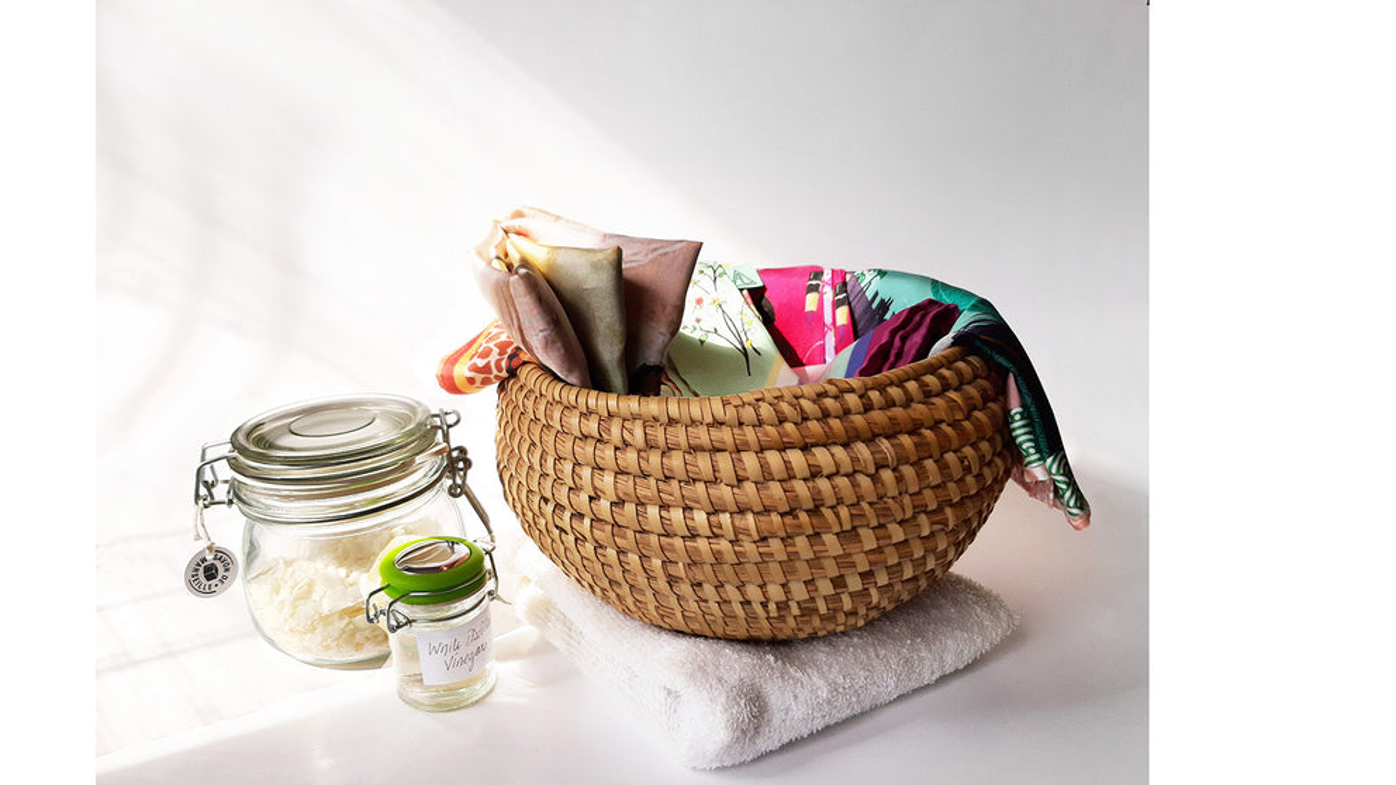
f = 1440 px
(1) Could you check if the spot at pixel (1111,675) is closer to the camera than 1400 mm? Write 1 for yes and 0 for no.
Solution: 1
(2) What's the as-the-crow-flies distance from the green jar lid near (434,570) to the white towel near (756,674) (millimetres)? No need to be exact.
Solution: 163 mm.
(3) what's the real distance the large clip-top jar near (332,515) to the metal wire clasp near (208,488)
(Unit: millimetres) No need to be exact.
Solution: 84 mm.
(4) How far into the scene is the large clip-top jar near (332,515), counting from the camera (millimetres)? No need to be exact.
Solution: 738 mm.
